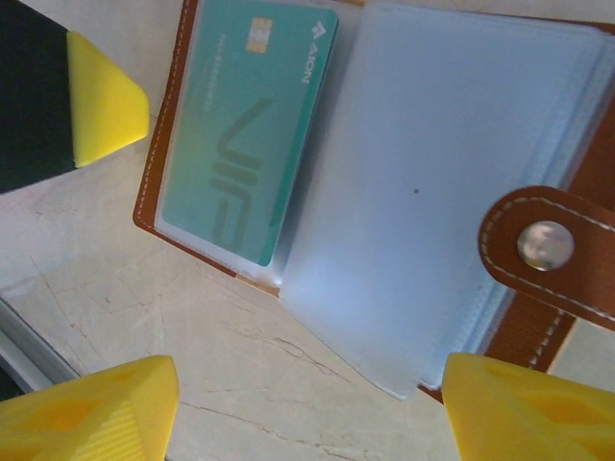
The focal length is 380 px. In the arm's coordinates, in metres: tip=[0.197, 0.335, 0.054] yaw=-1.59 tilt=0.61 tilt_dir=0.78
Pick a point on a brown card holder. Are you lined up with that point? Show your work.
Brown card holder: at (536, 324)
Where the gripper would land, going straight down: (345, 342)
Offset right in the picture ~ 0.050 m
Offset up in the picture ~ 0.011 m
Picture right, in the arm's axes = (cos(yaw), sin(yaw)) = (cos(-1.59), sin(-1.59)) = (-0.019, -1.000)
Picture up, in the arm's axes = (-sin(yaw), cos(yaw)) = (1.000, -0.019)
Move = offset right * picture right + offset up * picture up = 0.050 * (-0.019, -1.000) + 0.011 * (1.000, -0.019) = (0.010, -0.050) m
Target = tip + move = (0.197, 0.335) + (0.010, -0.050) = (0.207, 0.285) m
Distance to move = sqrt(0.010**2 + (-0.050)**2) = 0.051 m
Lined up (within 0.02 m)? 0.051 >= 0.02, so no
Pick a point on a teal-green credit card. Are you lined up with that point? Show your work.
Teal-green credit card: at (259, 53)
Where the gripper would land, going straight down: (345, 342)
Offset right in the picture ~ -0.031 m
Offset up in the picture ~ 0.093 m
Picture right, in the arm's axes = (cos(yaw), sin(yaw)) = (cos(-1.59), sin(-1.59)) = (-0.019, -1.000)
Picture up, in the arm's axes = (-sin(yaw), cos(yaw)) = (1.000, -0.019)
Move = offset right * picture right + offset up * picture up = -0.031 * (-0.019, -1.000) + 0.093 * (1.000, -0.019) = (0.094, 0.029) m
Target = tip + move = (0.197, 0.335) + (0.094, 0.029) = (0.291, 0.364) m
Distance to move = sqrt(0.094**2 + 0.029**2) = 0.098 m
Lined up (within 0.02 m)? 0.098 >= 0.02, so no
